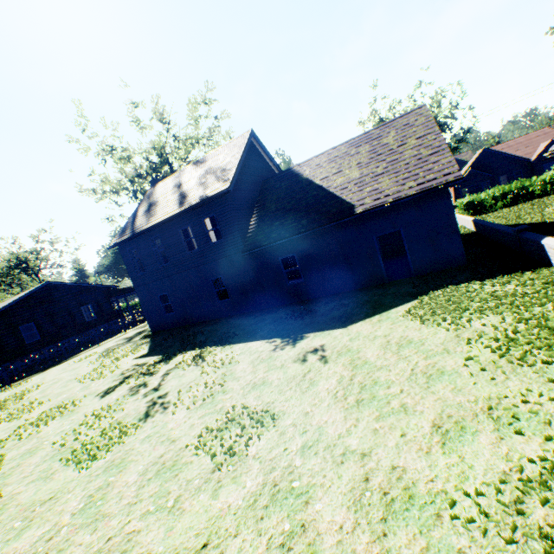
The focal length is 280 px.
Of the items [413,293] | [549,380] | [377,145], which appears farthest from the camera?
[377,145]

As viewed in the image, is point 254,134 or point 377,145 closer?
point 377,145

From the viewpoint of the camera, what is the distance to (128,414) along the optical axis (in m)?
7.86

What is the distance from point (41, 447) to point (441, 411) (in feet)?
32.6

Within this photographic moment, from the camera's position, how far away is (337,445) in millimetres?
4262

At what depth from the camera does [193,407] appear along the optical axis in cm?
700

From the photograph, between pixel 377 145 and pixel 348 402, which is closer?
pixel 348 402

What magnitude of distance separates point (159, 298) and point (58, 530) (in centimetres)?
1610

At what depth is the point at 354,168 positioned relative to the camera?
47.9 feet

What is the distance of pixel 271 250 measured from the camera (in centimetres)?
1495

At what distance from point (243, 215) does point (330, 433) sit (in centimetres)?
1372

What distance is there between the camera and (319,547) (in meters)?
2.96

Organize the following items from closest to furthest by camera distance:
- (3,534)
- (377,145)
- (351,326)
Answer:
(3,534)
(351,326)
(377,145)

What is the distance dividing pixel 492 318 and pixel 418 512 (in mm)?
5192

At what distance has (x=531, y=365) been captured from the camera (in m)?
4.57

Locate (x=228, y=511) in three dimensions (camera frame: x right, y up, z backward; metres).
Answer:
(-0.65, -3.17, -3.75)

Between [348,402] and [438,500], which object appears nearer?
[438,500]

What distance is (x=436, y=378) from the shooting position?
198 inches

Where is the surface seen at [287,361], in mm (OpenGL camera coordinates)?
(307, -2395, -7859)

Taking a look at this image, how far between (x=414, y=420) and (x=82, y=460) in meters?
7.02

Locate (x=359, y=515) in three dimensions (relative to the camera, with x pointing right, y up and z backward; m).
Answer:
(0.94, -2.71, -3.15)

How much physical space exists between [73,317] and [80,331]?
60.8 inches

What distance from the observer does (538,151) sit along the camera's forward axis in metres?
42.5
